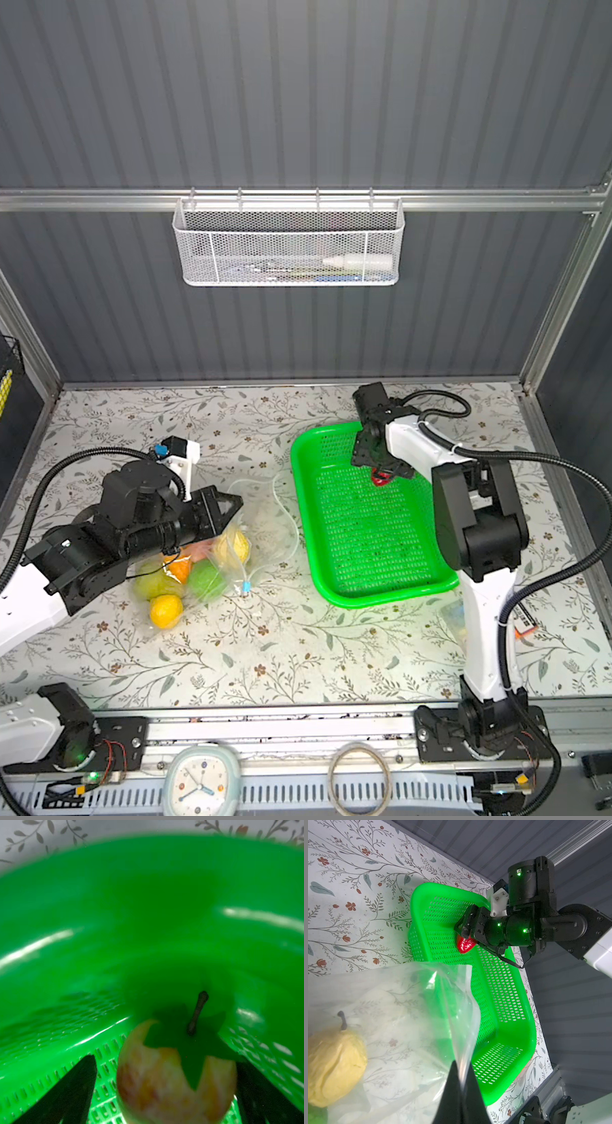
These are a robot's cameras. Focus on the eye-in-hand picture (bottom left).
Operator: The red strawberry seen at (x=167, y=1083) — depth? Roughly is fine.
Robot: 7 cm.
